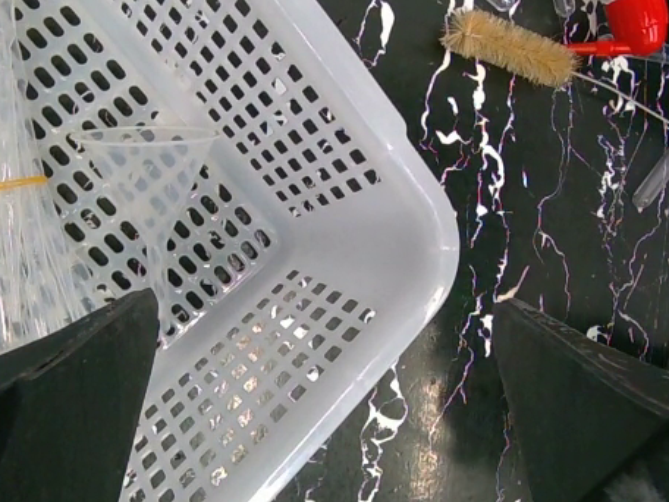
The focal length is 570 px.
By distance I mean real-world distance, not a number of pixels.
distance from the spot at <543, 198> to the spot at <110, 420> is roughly 32.5 cm
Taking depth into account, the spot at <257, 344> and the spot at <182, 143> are 10.7 cm apart.
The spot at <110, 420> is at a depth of 11.7 cm.
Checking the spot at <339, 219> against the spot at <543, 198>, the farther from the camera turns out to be the spot at <543, 198>.
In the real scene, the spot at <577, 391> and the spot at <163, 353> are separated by 22.8 cm, point to point.
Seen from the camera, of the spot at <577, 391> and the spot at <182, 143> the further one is the spot at <182, 143>.
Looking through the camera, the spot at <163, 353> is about 28.8 cm away.
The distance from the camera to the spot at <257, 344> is 26.4 cm.
